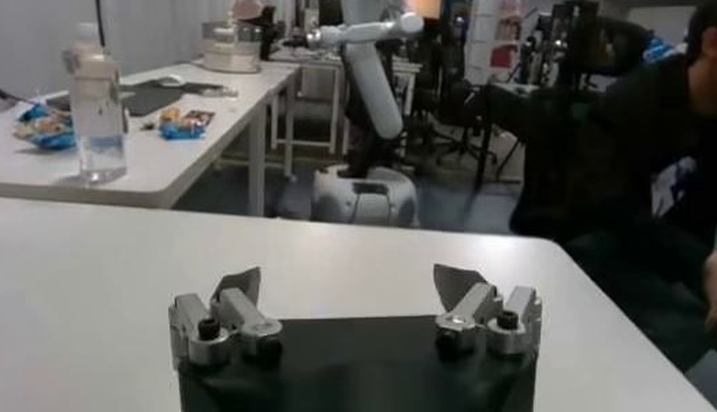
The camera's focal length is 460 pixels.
[request] Compare the depth of point (11,401) and point (368,80). Which is farther?
A: point (368,80) B: point (11,401)
[reply] A
[request] Is point (7,15) or point (464,119) the nearer one?
A: point (7,15) B: point (464,119)
[reply] A
[request] Check if point (93,275) is closer to camera than point (189,8).
A: Yes B: No
[reply] A
[request] What's the camera depth reading for point (78,215)?
A: 0.37 metres B: 0.60 metres
[reply] B
[request] Estimate the real-world distance between point (93,275) and point (78,215).
A: 0.12 metres B: 0.08 metres C: 0.17 metres D: 0.24 metres
[reply] C
[request] I need the actual distance from point (189,8) to point (368,80), not the on-screen one.
A: 1.51 metres B: 2.97 metres
[reply] B
